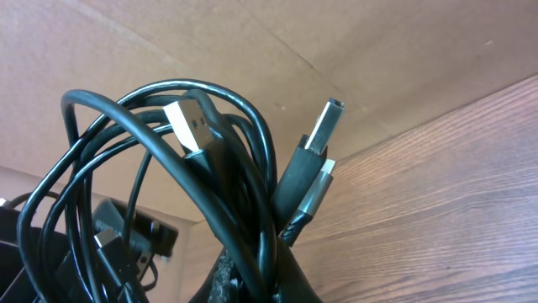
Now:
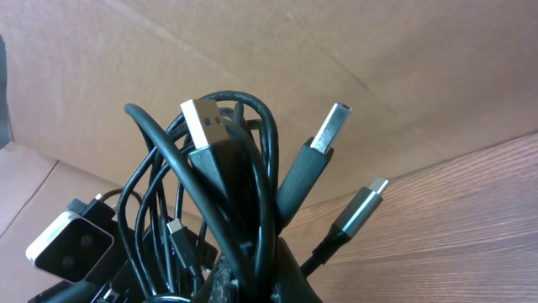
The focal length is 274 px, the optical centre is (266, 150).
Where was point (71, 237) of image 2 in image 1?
moved
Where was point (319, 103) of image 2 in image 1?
[268, 85]
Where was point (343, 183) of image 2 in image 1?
hidden
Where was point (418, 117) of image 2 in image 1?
[364, 95]
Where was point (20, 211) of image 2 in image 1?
out of view
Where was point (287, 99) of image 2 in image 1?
[236, 82]
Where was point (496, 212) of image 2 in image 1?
[435, 181]
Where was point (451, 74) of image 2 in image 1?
[391, 52]
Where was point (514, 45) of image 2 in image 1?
[443, 23]
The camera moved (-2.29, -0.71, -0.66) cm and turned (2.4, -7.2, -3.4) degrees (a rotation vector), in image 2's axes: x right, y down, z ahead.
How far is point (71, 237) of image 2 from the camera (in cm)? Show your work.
Same point in image 1: it moved, so can't triangulate
Estimated depth: about 20.9 cm
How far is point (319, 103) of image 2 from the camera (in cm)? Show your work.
Same point in image 1: (268, 85)
Lens distortion: small
With the camera's turn undone = (268, 85) rotated by (-2.4, 7.2, 3.4) degrees = (306, 98)
Shift in x = 306 - 319 = -13 px
Pixels from centre = 306 - 266 = 40 px
Depth = (focal length * move right - pixels from centre * move ahead) / shift = (274 * (-2.29) - 40 * (-0.66)) / (-13) = (-627.46 - (-26.4)) / (-13) = -601.06 / (-13) = 46.2 cm
